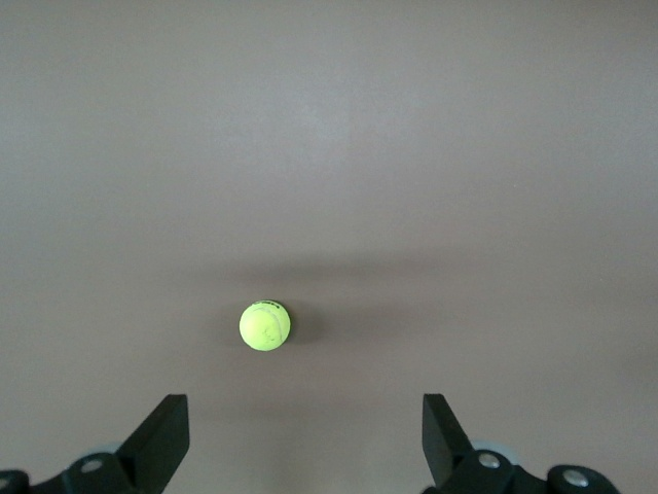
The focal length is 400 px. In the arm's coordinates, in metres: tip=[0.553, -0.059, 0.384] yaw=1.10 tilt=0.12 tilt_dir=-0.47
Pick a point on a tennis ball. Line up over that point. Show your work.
Tennis ball: at (265, 319)
Going straight down, the gripper lands at: (324, 239)
Offset right in the image ≈ -0.074 m
Offset up in the image ≈ -0.088 m
Image right, in the arm's axes = (cos(yaw), sin(yaw)) = (cos(1.10), sin(1.10)) = (0.454, 0.891)
Image up, in the arm's axes = (-sin(yaw), cos(yaw)) = (-0.891, 0.454)
Move = offset right * image right + offset up * image up = -0.074 * (0.454, 0.891) + (-0.088) * (-0.891, 0.454) = (0.045, -0.106) m
Goal = tip + move = (0.553, -0.059) + (0.045, -0.106) = (0.598, -0.165) m
Distance to move = sqrt(0.045^2 + (-0.106)^2) = 0.115 m
Lined up before moving (within 0.02 m)? 0.115 >= 0.02, so no
